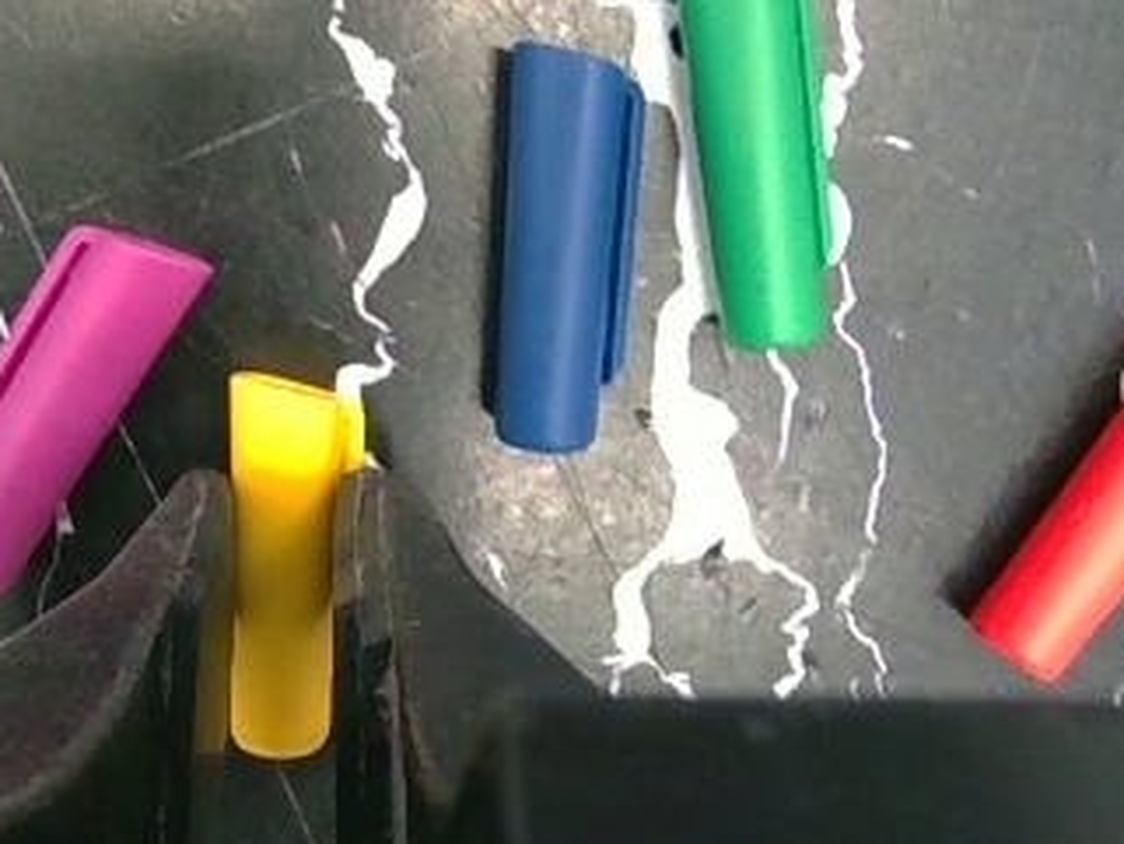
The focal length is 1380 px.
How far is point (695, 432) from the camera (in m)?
0.154
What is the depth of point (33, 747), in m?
0.074
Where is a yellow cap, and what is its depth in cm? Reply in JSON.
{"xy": [299, 436], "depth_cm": 14.3}
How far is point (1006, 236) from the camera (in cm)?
15.2
